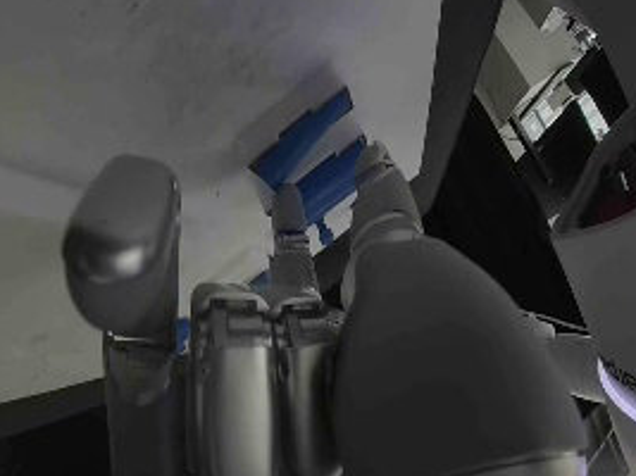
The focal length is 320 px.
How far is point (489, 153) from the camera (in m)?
1.416
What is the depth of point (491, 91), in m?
1.396
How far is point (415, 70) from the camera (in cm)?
18.6
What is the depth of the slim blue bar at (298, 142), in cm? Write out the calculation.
Actual span ≈ 5.2 cm
Edges: (262, 179), (348, 93)
Span in the image = √((348 - 262)² + (179 - 93)²) = 122 px
Distance = focal length × actual span / span in the image = 320 × 5.2 / 122 = 13.6 cm
